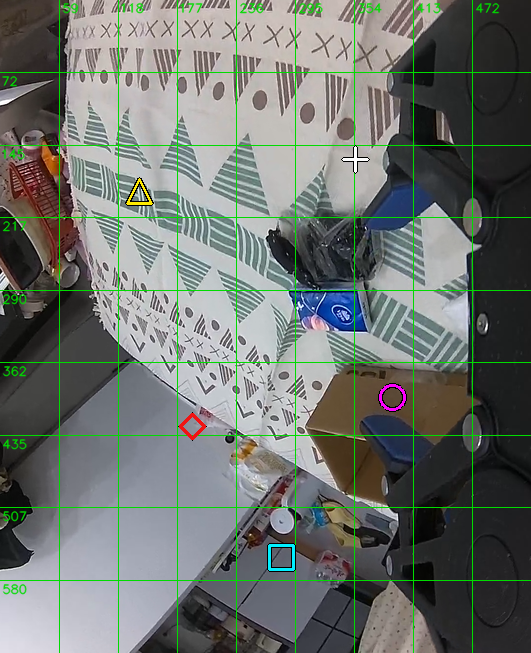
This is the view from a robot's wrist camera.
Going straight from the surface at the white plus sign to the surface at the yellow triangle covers 29.5 cm.
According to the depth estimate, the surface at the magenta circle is 34.2 cm from the camera.
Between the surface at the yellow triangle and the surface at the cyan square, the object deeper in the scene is the surface at the cyan square.
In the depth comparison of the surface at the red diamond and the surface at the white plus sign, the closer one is the surface at the white plus sign.
